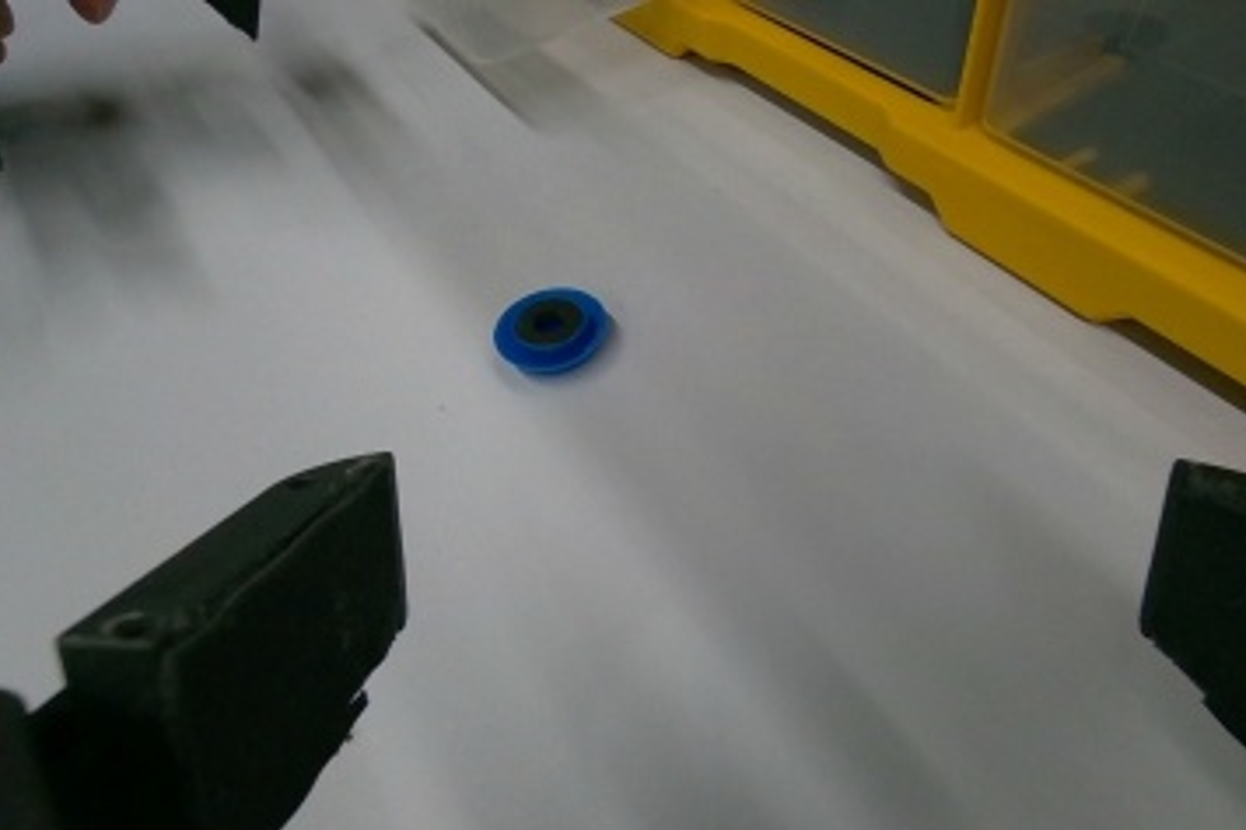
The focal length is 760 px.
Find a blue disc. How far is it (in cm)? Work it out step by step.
Position in the image: (554, 323)
Edges: (504, 355), (601, 307)
Size in the image = √((601 − 504)² + (355 − 307)²) = 108 px
Physical size ≈ 2.8 cm
Depth = focal length × physical size / size in the image = 760 × 2.8 / 108 = 19.7 cm
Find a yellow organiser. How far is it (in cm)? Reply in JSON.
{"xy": [1174, 148], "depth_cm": 17.2}
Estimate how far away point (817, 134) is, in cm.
25.8
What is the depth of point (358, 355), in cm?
20.7
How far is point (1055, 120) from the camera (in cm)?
19.0
